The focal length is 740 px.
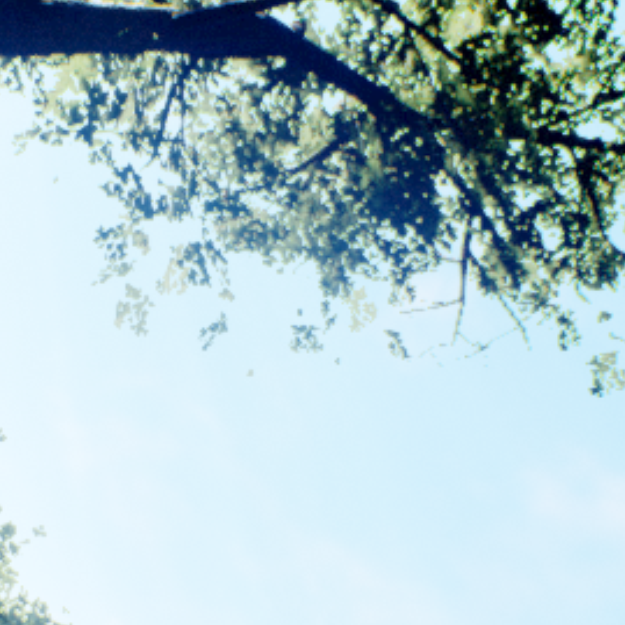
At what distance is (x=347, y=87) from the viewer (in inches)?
468

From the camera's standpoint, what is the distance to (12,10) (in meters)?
6.69

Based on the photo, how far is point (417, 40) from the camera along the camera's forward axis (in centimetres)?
1364

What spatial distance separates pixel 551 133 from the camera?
12.9m

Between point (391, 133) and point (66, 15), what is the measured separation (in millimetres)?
6036

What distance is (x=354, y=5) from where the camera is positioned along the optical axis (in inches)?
465

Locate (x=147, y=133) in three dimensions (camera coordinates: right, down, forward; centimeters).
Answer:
(-282, -290, 1257)

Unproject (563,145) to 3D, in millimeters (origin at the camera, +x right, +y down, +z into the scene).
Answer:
(3688, -2466, 13429)

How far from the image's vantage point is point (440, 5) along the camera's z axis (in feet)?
39.3

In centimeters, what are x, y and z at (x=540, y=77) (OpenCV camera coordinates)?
(298, -317, 1216)

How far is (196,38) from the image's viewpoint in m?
8.91

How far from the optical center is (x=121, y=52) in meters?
8.08

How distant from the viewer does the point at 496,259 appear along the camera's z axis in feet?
45.6
